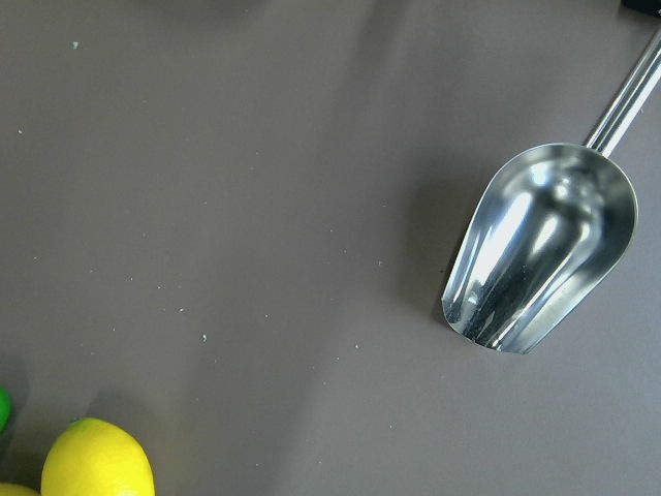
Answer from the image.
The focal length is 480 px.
Compute the norm of the vector from the spot at pixel (323,123) to the spot at pixel (596,359). Report lengths in centimeters. Round it. Don't use digits.
Twenty-six centimetres.
What's the depth to the spot at pixel (323,123)? Report lengths in centimeters. Round it. Don't use digits.
Thirty-seven centimetres.
How far away does the spot at pixel (436,474) sit from the point where this was shot? Report lengths in centimeters. Round it. Don't use digits.
Thirty-four centimetres.
Depth estimate for the spot at pixel (396,79), please. Report lengths in centimeters. Round it. Don't use digits.
Thirty-seven centimetres.
Estimate how far from the lens the spot at pixel (10,118) is. Report lengths in centimeters. Round it. Don't use digits.
Thirty-eight centimetres.
Range to the spot at pixel (496,25)? Report lengths in centimeters. Round it. Don't use digits.
Thirty-six centimetres.
distance camera the spot at pixel (596,359)
Report lengths in centimeters. Round it. Don't use digits.
Thirty-four centimetres.
